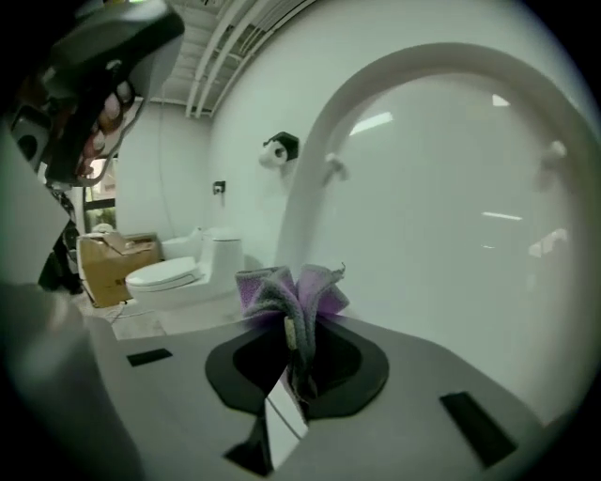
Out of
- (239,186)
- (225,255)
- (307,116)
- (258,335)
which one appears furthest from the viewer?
(239,186)

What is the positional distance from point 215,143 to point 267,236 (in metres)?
1.873

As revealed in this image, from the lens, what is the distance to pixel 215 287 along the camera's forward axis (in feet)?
2.327

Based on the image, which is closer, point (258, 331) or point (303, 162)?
point (258, 331)

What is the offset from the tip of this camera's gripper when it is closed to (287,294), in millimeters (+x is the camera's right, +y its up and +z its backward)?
(-2, 18, 15)

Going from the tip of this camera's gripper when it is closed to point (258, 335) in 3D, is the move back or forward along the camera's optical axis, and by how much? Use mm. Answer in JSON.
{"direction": "back", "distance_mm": 37}

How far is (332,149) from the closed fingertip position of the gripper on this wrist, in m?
0.214

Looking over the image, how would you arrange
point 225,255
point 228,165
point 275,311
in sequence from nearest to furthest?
point 275,311, point 225,255, point 228,165

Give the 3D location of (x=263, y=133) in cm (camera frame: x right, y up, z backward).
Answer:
(-24.3, 69.2, -76.8)

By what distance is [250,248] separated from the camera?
1056mm

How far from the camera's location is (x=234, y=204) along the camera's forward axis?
3.934 feet

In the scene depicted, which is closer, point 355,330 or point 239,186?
point 355,330

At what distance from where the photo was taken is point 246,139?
0.932 metres

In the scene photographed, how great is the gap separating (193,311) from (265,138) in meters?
1.147

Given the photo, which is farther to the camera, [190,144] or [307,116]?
[190,144]

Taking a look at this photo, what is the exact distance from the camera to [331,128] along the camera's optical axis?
0.181 metres

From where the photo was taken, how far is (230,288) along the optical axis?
0.773 meters

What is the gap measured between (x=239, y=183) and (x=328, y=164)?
1.093 metres

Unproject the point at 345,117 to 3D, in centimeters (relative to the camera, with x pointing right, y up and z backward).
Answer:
(6.5, 18.4, -16.7)

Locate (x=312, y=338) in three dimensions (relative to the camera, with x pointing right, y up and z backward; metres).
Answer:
(0.007, -0.065, -0.084)

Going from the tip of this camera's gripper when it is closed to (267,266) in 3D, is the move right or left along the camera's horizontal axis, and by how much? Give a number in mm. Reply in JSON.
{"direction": "left", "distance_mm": 215}

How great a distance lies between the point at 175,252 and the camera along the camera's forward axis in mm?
1421

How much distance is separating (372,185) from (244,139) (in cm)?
122.0

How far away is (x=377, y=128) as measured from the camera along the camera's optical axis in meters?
0.140

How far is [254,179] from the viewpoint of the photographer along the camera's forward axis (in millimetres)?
888

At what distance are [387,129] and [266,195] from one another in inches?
29.98

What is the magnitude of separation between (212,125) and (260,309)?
3.048 metres
